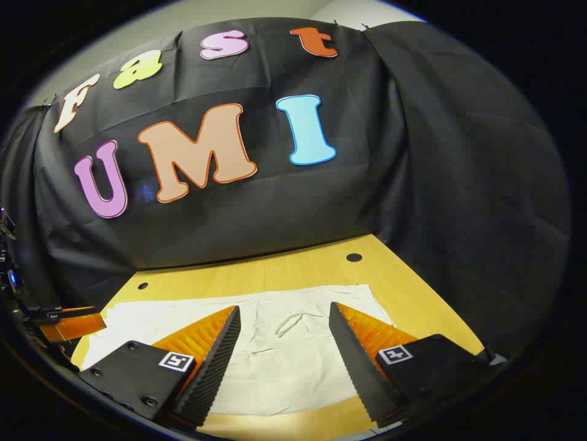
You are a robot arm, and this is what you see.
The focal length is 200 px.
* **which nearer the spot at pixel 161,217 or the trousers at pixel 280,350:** trousers at pixel 280,350
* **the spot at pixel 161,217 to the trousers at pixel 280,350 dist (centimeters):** 61.1
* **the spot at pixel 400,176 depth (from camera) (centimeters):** 75.0
